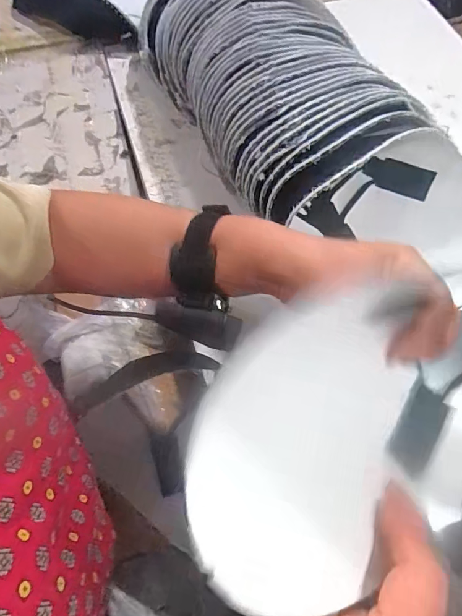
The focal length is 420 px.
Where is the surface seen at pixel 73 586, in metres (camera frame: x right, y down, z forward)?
(-0.091, 0.161, 0.247)

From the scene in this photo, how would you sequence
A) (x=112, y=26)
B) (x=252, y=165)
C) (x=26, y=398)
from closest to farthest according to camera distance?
(x=26, y=398) < (x=252, y=165) < (x=112, y=26)

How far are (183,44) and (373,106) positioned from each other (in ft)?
0.784

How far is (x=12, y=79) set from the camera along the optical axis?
22.90 inches

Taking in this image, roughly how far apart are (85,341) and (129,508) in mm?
181

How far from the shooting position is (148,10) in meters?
0.535

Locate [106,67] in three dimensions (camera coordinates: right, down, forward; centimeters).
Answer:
(-18.0, -34.6, 59.1)

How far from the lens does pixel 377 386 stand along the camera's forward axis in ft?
0.823

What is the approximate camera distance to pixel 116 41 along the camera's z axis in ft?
1.967

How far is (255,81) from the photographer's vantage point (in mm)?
392

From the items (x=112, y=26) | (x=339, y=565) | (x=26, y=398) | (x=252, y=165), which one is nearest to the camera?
(x=339, y=565)

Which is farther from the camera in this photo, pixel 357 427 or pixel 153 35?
pixel 153 35

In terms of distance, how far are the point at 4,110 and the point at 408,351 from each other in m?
0.601

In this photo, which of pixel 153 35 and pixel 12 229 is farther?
pixel 153 35

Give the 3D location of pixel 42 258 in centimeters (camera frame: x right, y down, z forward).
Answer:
(-15.0, -3.9, 33.1)

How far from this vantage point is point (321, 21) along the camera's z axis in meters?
0.472

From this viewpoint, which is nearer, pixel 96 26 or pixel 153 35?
pixel 153 35

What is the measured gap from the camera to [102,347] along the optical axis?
468 millimetres

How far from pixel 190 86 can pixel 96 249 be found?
0.262m

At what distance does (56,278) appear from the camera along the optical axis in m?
0.360

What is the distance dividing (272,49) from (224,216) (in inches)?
8.61

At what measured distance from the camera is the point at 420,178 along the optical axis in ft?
1.413

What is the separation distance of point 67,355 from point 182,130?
32.3cm
